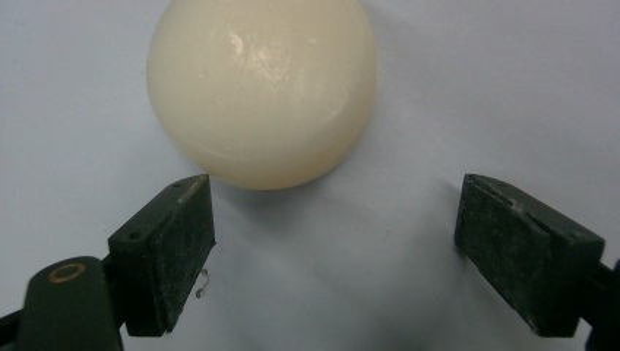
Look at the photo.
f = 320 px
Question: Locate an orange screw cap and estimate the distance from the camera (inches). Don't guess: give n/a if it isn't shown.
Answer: n/a

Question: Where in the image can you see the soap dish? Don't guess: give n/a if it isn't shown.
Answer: n/a

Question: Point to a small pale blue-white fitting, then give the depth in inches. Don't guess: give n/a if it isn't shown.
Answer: n/a

